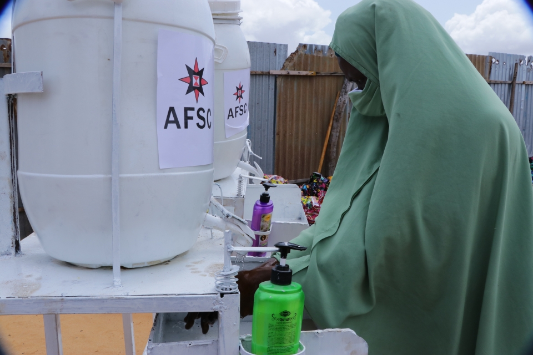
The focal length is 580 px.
> What's the z-distance of the black pump nozzle located at <282, 267> from the camera? Use a full sentence.
The black pump nozzle located at <282, 267> appears at a camera distance of 1.15 metres.
> How much does the white label sticker located at <185, 99> measure along its longest side? Use a full sentence.
The estimate for the length of the white label sticker located at <185, 99> is 0.28 metres.
> Quick check: width of the purple soap bottle located at <262, 219>? Use a full sentence.
For the purple soap bottle located at <262, 219>, the width is 0.06 metres.
> Report the longest visible dimension of the purple soap bottle located at <262, 219>. Use a full sentence.
Judging from the image, the purple soap bottle located at <262, 219> is about 0.23 metres long.
> Not the pixel distance, the real one: how far is the white label sticker located at <185, 99> from the metal pipe located at <252, 249>? Use a full sentence.
From the white label sticker located at <185, 99> to the metal pipe located at <252, 249> it is 0.35 metres.
